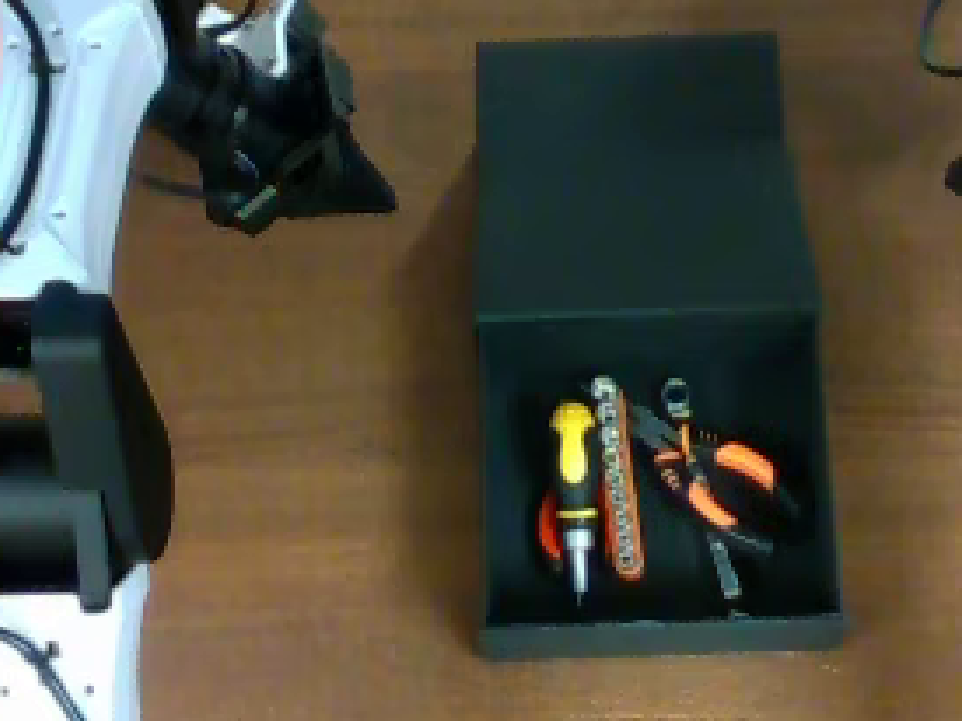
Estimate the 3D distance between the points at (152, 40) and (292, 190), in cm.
16.6
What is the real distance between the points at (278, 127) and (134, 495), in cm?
28.3
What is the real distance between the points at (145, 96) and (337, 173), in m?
0.163
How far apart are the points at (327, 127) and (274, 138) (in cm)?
3.0
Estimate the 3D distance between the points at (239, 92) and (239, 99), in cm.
0.4
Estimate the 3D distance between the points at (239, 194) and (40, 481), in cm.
28.0
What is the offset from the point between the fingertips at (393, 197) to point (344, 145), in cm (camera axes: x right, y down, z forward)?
-2.5, -2.7, -2.6
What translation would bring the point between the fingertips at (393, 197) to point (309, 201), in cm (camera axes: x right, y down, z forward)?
-3.9, 0.9, -6.5
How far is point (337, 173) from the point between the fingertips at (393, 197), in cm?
8.0
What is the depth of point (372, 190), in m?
0.902
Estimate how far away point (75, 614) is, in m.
0.632
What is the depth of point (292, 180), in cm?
85.4
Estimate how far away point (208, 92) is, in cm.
80.9
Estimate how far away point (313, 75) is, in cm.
85.0
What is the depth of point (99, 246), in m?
0.637
